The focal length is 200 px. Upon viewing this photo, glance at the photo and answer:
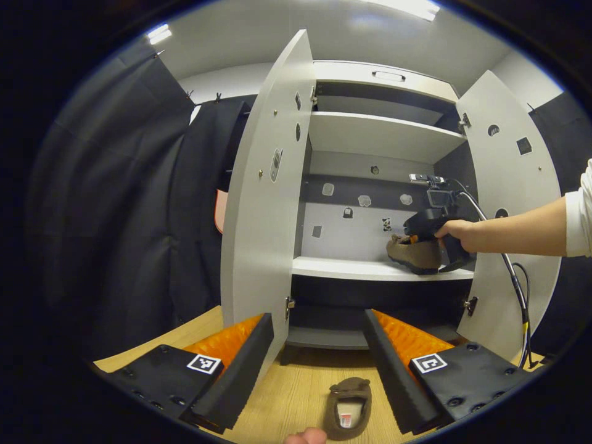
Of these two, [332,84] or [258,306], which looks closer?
[258,306]

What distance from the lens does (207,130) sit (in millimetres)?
985

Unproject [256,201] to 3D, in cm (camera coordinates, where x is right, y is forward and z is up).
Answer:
(-4.4, 21.8, 2.6)

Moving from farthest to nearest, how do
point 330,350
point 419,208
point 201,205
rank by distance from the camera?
point 201,205
point 419,208
point 330,350

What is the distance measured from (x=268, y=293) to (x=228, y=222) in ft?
0.508

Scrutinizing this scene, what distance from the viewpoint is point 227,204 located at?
0.586ft

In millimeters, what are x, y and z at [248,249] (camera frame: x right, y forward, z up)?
(-51, 206, -33)

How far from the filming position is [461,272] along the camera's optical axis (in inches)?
13.68

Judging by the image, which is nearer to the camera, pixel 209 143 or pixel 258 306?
pixel 258 306

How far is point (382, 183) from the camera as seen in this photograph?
2.221 ft

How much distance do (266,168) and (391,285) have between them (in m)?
0.592

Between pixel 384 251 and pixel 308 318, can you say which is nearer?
pixel 308 318

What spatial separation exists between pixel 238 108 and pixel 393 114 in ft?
2.957

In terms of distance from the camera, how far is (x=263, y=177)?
228 millimetres

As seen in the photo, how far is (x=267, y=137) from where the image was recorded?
0.717 feet

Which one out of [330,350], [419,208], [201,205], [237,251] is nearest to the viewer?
[237,251]

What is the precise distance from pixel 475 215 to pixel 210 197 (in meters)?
1.114

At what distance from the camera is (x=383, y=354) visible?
0.080 m

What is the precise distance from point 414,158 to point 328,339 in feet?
2.477

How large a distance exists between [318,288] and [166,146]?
103.0 centimetres

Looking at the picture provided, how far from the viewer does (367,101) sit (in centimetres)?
54.8

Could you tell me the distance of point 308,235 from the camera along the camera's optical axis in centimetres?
74.8

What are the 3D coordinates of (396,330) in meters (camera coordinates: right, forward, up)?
(0.064, 0.099, -0.082)
